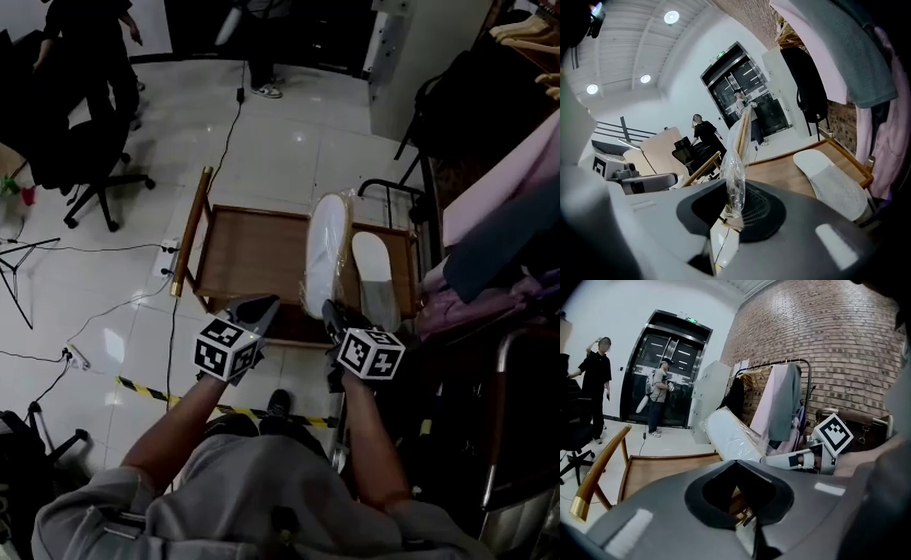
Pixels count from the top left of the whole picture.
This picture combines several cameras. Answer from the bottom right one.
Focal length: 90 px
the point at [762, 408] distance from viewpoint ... 58 cm
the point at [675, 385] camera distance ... 217 cm
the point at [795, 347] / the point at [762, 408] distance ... 102 cm
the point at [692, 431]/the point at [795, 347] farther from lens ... the point at [692, 431]
